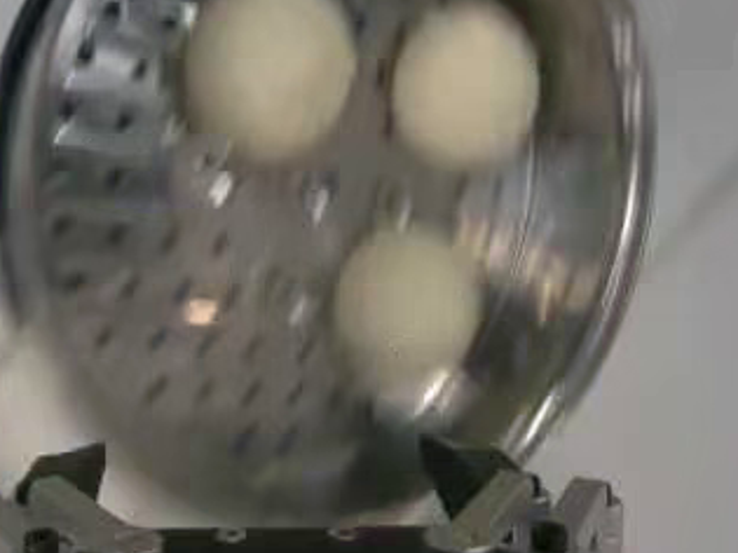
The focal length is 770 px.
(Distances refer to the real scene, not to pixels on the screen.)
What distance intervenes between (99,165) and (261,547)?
0.205 meters

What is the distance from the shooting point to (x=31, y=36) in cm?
26.9

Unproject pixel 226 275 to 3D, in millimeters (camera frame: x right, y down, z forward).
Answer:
(-67, 0, 354)

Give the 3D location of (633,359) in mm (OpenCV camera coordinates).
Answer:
(207, 67, 665)

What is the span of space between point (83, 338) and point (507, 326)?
0.215 metres

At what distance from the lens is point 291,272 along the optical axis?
0.374m

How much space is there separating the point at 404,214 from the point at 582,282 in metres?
0.095

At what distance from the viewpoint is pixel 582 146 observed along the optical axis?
1.341ft

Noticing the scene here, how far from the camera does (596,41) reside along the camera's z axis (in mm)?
381

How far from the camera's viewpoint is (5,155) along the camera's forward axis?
0.274 meters

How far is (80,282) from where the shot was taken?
31.4cm

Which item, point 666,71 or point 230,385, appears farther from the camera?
point 666,71

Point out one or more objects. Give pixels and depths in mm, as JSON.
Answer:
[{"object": "steamer", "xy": [90, 326], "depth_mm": 318}]

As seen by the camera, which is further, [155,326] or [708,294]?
[708,294]

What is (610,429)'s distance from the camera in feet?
2.034

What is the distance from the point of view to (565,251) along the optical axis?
417 millimetres

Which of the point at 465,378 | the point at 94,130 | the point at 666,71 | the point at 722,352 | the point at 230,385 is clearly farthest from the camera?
the point at 666,71

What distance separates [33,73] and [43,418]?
0.421 ft
